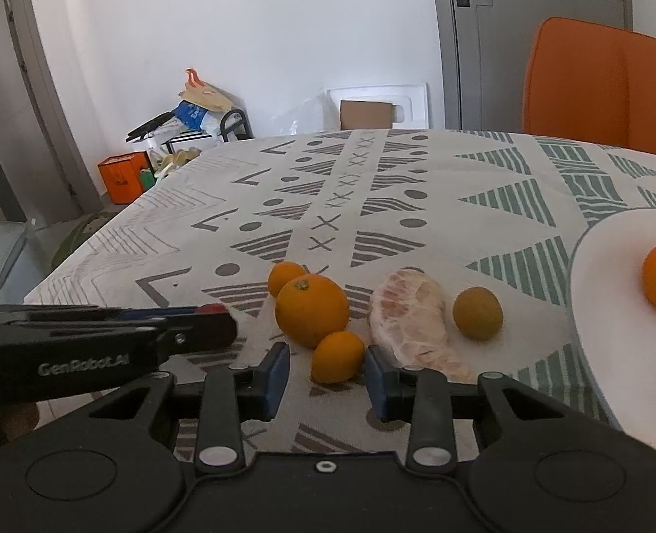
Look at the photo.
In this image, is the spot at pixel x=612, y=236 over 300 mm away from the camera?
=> Nope
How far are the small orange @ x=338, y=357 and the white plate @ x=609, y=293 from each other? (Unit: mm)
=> Estimated: 150 mm.
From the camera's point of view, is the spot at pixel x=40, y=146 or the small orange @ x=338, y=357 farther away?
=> The spot at pixel x=40, y=146 is further away.
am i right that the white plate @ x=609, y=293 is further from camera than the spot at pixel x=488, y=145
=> Nope
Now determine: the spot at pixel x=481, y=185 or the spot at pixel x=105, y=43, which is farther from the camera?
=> The more distant is the spot at pixel x=105, y=43.
